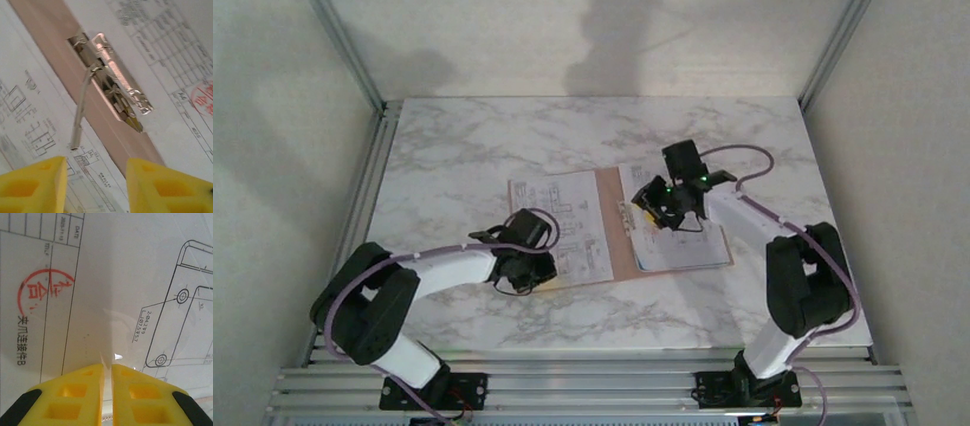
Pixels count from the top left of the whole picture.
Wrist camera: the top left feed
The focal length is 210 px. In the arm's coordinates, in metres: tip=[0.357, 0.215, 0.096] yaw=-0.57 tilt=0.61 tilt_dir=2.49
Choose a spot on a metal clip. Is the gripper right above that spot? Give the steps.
Metal clip: at (120, 84)
Going straight down, the gripper lands at: (160, 101)
Offset right in the image ~ -0.033 m
Offset up in the image ~ 0.006 m
Image right, in the arm's axes = (cos(yaw), sin(yaw)) = (cos(-0.57), sin(-0.57)) = (0.842, -0.540)
Image up, in the arm's axes = (-sin(yaw), cos(yaw)) = (0.540, 0.842)
Move = offset right * image right + offset up * image up = -0.033 * (0.842, -0.540) + 0.006 * (0.540, 0.842) = (-0.025, 0.023) m
Goal = tip + move = (0.357, 0.215) + (-0.025, 0.023) = (0.332, 0.238) m
Distance to move = sqrt((-0.025)**2 + 0.023**2) = 0.034 m
Lined up (within 0.02 m)? 0.034 >= 0.02, so no
